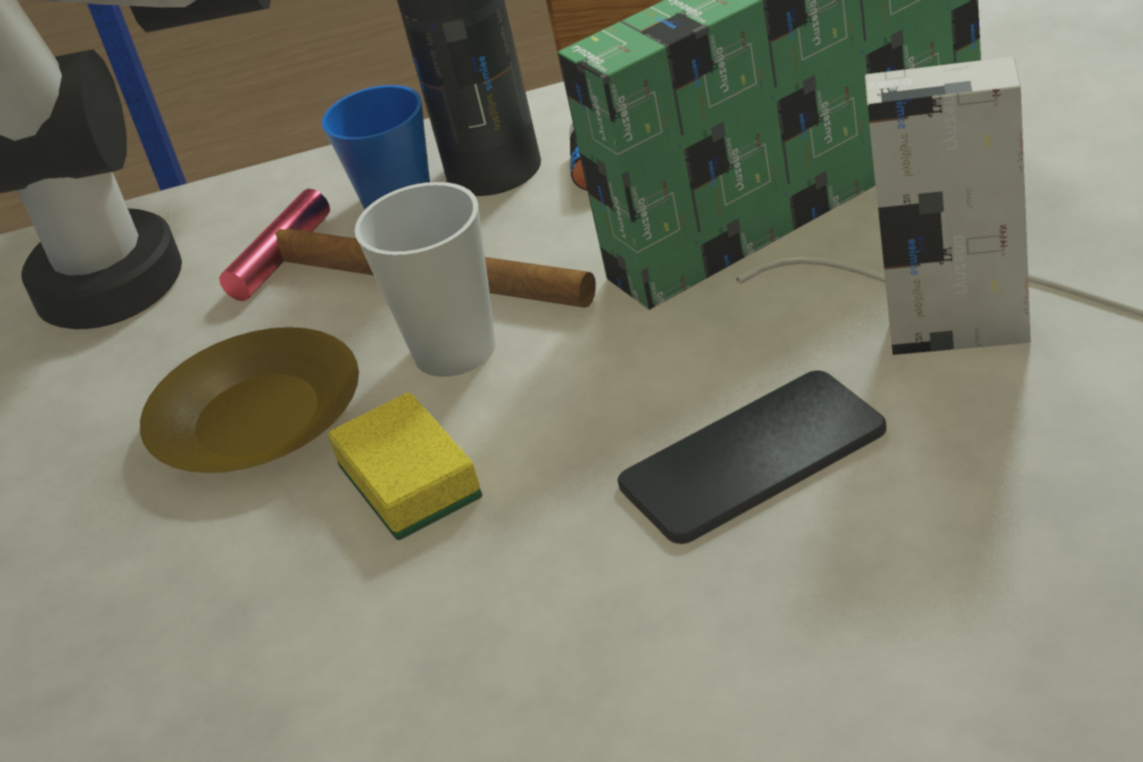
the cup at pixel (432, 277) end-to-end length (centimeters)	13
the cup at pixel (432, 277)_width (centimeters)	7
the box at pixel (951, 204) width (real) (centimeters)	8
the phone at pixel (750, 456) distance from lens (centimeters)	107
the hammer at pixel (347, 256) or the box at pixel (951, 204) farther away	hammer
